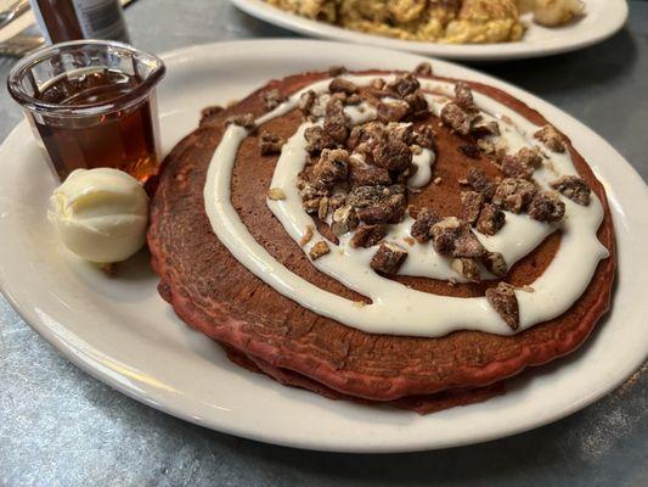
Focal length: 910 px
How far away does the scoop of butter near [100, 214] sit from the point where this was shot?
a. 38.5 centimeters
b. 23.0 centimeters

a

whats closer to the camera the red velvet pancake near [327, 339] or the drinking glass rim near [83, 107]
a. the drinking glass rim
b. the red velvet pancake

b

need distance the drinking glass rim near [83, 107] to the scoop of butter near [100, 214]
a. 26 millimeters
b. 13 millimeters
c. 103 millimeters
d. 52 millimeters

d

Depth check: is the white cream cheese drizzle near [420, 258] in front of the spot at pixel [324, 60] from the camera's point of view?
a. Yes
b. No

a

